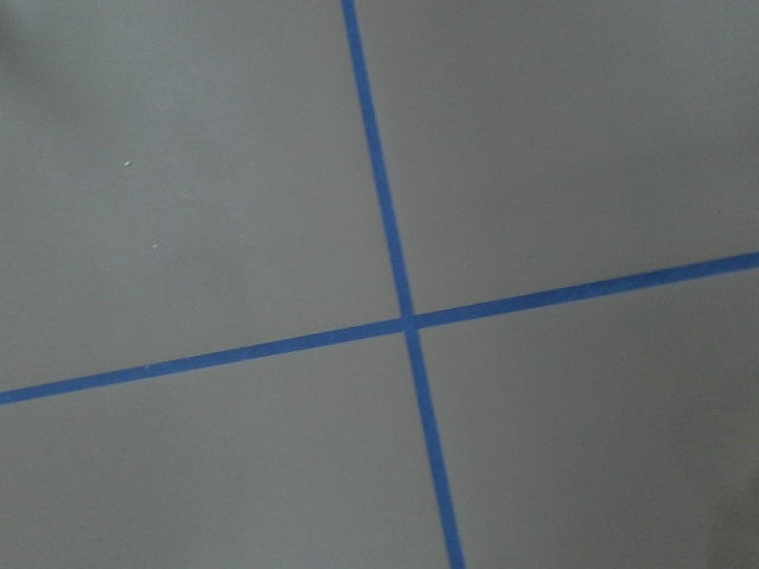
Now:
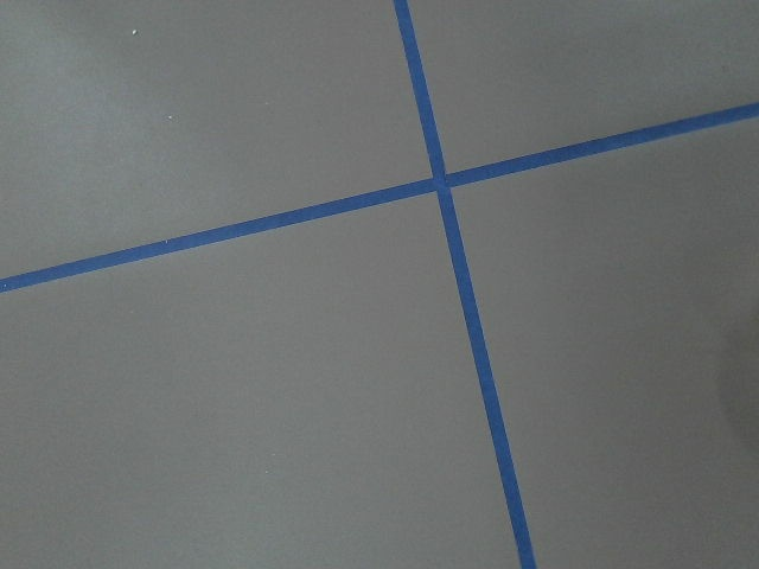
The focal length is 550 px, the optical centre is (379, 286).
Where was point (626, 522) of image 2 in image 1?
out of view
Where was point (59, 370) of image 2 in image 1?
[77, 437]
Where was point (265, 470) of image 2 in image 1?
[269, 542]
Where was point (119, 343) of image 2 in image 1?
[131, 412]
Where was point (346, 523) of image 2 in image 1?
out of view
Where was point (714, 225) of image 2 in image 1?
[731, 301]
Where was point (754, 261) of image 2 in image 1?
out of view
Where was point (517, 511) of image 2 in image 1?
out of view
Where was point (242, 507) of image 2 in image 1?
out of view
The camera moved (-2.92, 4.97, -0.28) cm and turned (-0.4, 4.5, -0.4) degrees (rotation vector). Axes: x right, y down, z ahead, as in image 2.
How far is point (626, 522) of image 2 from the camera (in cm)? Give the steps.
In image 1: out of view, so can't triangulate
Depth by eye ≈ 36.5 cm
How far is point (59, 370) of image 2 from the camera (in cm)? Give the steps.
In image 1: (77, 437)
Lens distortion: small
With the camera's turn undone = (77, 437) rotated by (0.4, -4.5, 0.4) degrees = (18, 438)
Parallax in y = 438 - 370 = 68 px
Pixels from centre = 438 - 286 = 152 px
Depth = (focal length × move down - pixels from centre × move ahead) / parallax = (550 × 4.97 - 152 × (-0.28)) / 68 = (2733.5 - (-42.56)) / 68 = 2776.06 / 68 = 40.8 cm
